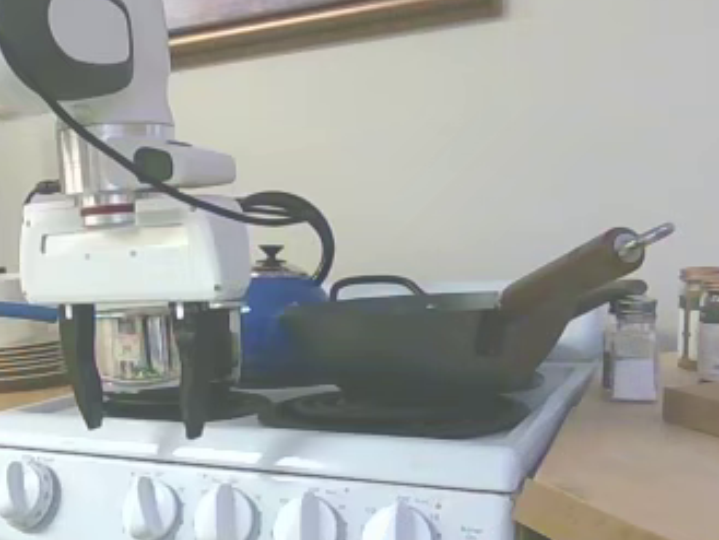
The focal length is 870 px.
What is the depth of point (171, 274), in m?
0.600
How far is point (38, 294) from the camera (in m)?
0.678
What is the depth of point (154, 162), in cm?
57.8
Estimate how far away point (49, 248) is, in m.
0.668
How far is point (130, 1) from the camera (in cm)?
58.6
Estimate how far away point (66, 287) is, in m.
0.659
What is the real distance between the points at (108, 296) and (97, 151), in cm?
10.6
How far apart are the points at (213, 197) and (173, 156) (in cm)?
3.8
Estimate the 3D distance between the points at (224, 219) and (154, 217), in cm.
5.4
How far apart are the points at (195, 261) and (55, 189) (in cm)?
15.4
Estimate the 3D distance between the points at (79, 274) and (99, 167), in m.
0.092
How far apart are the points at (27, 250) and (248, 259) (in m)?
0.190
